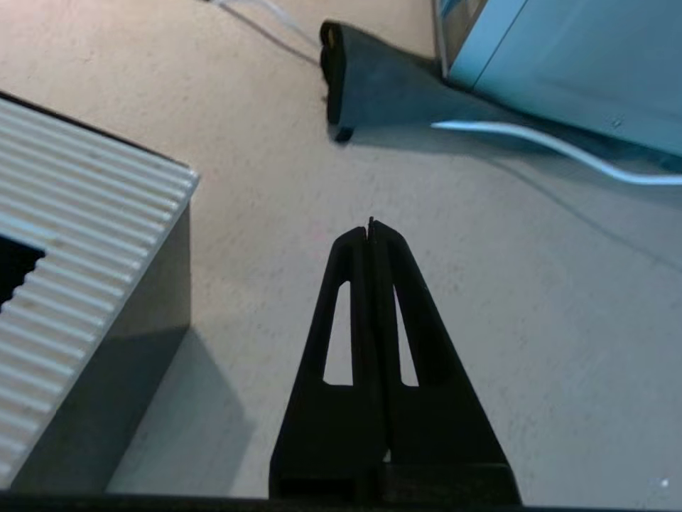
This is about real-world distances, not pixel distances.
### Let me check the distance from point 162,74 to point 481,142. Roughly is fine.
Around 30 centimetres, point to point.

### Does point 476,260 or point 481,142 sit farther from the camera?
Looks like point 481,142.

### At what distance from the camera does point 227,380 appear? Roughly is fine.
That's 29 centimetres.

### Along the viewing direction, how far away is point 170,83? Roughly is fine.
Close to 39 centimetres.

